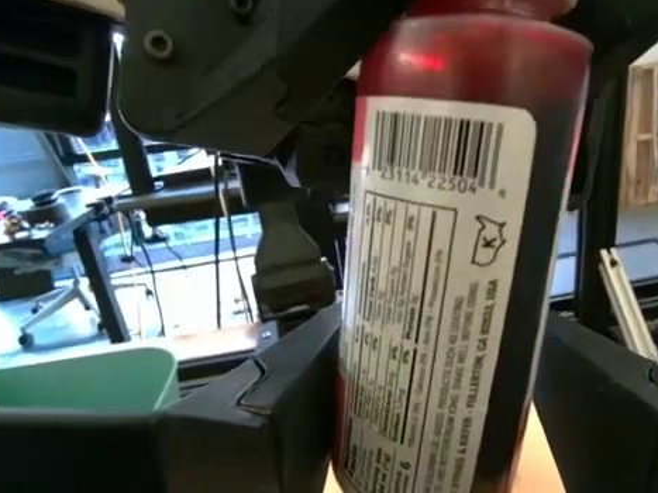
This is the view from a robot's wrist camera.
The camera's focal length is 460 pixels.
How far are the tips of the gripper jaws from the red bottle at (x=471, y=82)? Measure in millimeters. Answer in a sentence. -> It measures 65 mm.
